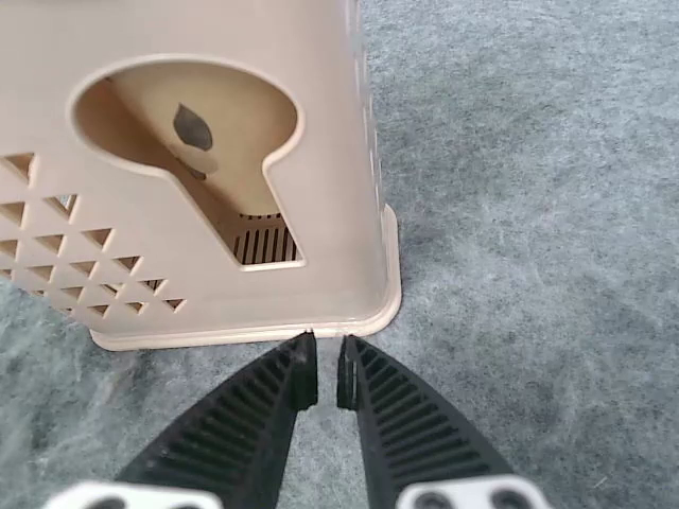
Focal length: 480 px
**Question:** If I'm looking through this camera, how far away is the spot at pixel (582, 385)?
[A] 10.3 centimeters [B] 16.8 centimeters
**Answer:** B

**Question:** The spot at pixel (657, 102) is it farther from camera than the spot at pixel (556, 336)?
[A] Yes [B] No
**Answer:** A

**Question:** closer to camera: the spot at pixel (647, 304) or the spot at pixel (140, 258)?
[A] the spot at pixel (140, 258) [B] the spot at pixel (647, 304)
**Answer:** A

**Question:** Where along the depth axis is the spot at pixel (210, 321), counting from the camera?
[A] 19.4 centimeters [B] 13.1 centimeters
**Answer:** A

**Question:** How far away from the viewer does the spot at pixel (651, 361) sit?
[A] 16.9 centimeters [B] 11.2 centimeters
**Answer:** A

